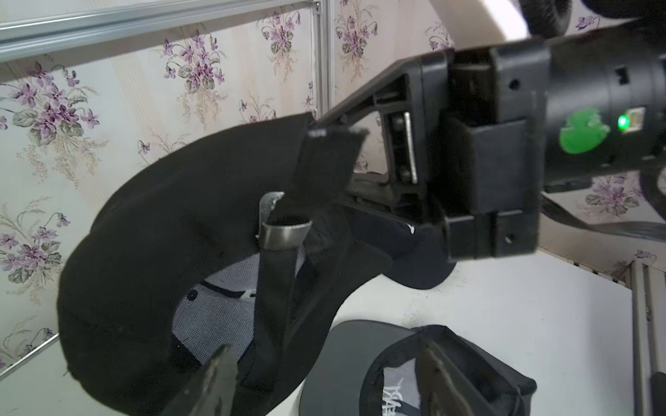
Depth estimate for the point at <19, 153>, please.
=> Maybe 0.375 m.
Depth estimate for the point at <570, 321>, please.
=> Maybe 0.471 m.
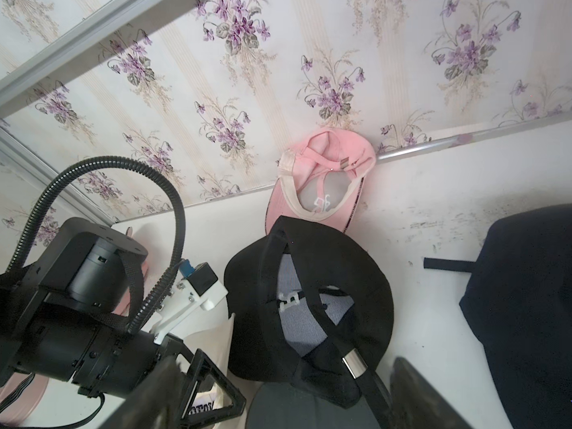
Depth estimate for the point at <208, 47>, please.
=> Maybe 0.479 m.
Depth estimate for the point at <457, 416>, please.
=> Maybe 0.069 m.
